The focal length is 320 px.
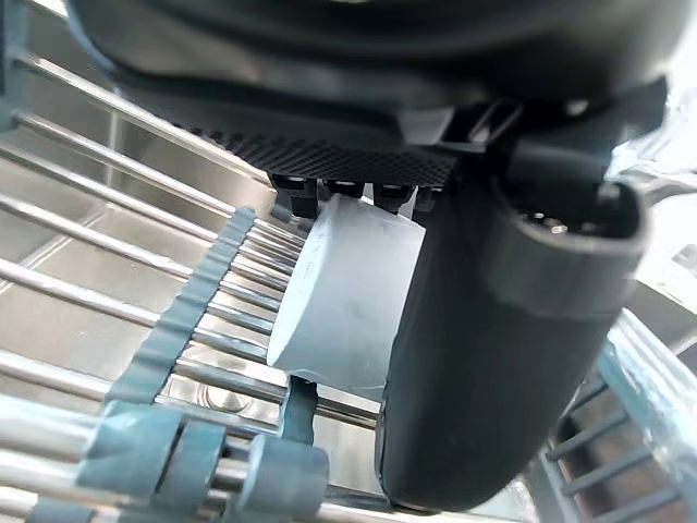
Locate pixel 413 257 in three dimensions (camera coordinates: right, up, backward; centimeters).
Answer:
(2.0, 0.8, -12.5)

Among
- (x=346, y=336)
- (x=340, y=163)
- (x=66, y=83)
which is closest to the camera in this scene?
(x=340, y=163)

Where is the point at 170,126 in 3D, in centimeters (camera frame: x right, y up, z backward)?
(-13.3, 10.4, -22.7)

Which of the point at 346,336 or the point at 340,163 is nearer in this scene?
the point at 340,163

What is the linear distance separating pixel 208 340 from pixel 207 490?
0.104 meters

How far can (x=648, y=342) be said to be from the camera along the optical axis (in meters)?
0.185

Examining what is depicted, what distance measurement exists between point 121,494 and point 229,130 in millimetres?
78

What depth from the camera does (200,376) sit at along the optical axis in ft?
0.488

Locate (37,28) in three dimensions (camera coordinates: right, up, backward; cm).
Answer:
(-14.2, 10.9, -13.7)

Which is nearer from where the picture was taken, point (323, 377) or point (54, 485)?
point (54, 485)

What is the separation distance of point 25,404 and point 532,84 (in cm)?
11.2

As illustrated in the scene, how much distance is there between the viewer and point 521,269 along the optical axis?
4.5 cm

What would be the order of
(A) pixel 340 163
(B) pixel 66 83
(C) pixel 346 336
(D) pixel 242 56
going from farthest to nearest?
(B) pixel 66 83, (C) pixel 346 336, (A) pixel 340 163, (D) pixel 242 56

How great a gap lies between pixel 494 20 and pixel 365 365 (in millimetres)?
104

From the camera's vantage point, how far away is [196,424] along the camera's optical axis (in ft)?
0.271

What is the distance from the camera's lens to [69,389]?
12.6cm

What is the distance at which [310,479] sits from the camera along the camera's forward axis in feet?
0.281

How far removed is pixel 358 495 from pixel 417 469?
0.054 m

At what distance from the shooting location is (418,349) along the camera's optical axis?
0.061 m

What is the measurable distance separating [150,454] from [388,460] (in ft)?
0.174

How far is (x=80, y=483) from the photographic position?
68 mm

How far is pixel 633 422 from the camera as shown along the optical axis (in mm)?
156

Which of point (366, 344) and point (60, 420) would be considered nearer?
point (60, 420)
